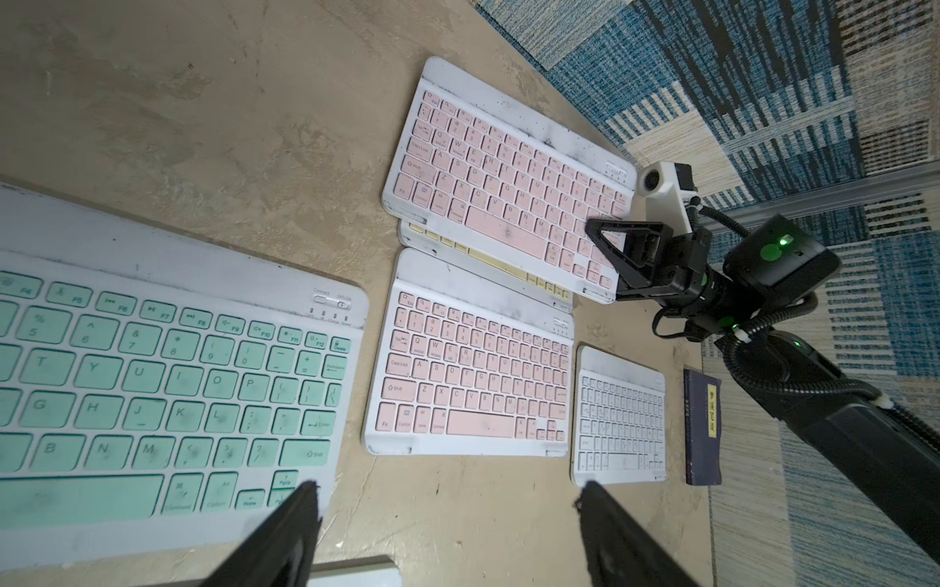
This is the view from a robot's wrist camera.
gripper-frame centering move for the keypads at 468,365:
Right: 0.01 m, then down: 0.10 m
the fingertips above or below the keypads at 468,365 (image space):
Below
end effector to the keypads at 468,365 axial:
0.17 m
